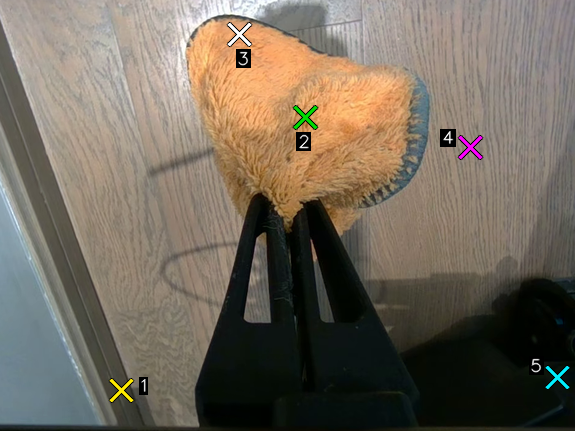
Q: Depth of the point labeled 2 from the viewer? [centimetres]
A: Somewhere near 12.8 cm.
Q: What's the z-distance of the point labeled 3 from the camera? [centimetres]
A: 14.7 cm from the camera.
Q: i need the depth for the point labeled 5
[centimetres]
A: About 36.2 cm from the camera.
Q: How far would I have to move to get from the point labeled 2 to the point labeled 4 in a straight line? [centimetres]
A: Best guess: 40.2 cm.
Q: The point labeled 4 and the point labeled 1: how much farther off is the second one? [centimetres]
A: by 8.9 cm
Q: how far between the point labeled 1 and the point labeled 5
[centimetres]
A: Roughly 52.7 cm.
